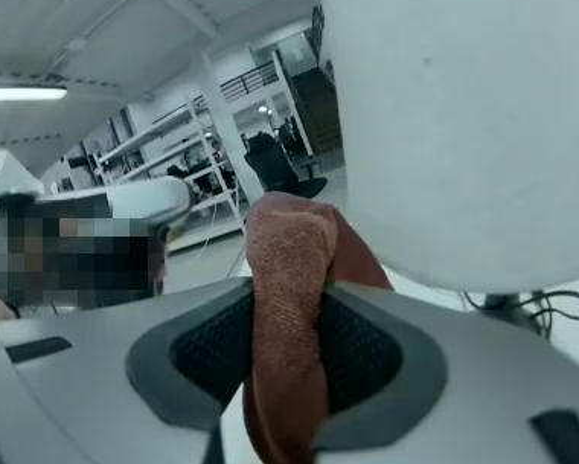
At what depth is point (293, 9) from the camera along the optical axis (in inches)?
82.75

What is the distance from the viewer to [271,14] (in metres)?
2.14

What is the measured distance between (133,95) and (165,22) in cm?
148.1

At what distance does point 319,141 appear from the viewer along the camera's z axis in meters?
4.75

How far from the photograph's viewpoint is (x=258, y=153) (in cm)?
229.8

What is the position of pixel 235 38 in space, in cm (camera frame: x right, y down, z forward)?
(-77.3, -259.4, 238.0)

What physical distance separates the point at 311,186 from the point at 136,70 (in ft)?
10.39

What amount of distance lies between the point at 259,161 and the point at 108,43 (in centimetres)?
230.8

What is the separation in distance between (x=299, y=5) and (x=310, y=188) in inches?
97.86

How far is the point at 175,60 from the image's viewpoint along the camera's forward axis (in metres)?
2.47

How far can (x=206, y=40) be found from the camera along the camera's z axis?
232.3 centimetres

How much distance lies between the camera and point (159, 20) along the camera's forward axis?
1665 millimetres

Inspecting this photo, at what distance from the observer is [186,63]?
2503mm

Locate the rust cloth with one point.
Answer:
(290, 286)

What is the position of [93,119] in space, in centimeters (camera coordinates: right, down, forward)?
(-355.6, -176.9, 302.5)
